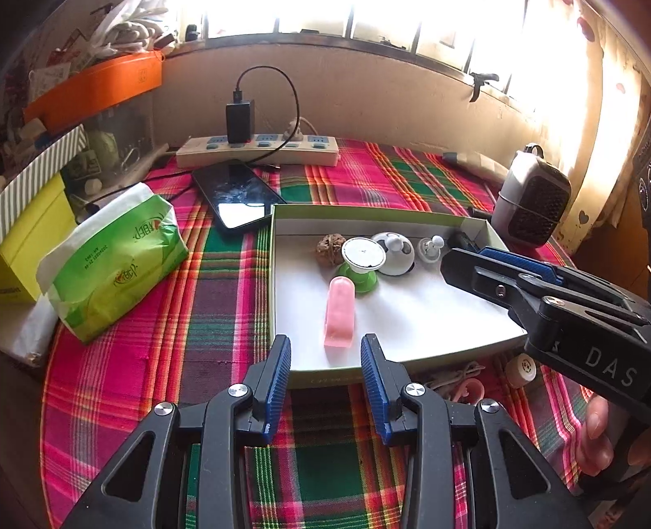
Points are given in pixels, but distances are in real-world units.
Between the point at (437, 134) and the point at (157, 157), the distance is 59.6 cm.
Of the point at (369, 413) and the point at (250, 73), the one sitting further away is the point at (250, 73).
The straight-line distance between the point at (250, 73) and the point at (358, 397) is 53.4 cm.
